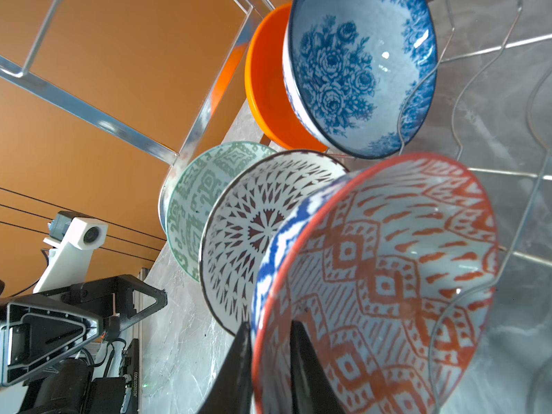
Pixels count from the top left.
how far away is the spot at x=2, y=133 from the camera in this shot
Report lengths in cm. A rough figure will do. 44 centimetres.
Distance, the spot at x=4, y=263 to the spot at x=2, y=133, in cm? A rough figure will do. 29 centimetres.
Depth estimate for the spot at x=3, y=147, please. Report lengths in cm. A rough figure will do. 45 centimetres.
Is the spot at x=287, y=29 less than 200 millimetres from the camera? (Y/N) Y.
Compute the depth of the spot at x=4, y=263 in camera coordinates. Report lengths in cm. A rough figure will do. 53 centimetres.
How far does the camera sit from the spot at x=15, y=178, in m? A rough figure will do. 0.48 metres.
